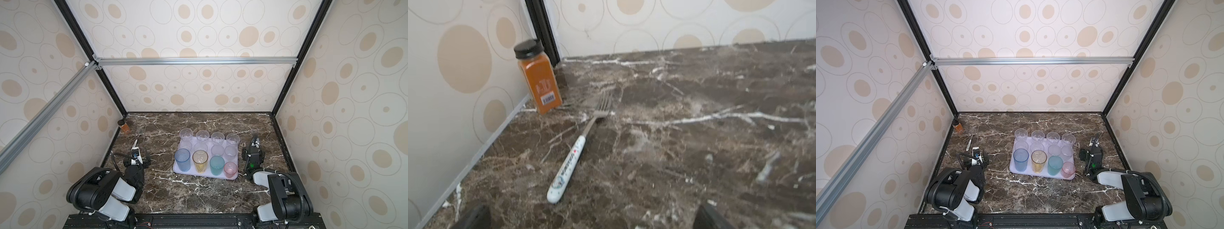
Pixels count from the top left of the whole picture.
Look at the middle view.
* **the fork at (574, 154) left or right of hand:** left
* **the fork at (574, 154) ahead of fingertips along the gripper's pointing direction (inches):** 5.9
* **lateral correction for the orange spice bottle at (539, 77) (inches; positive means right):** -3.0
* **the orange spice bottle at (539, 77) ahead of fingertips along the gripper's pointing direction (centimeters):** 25.9
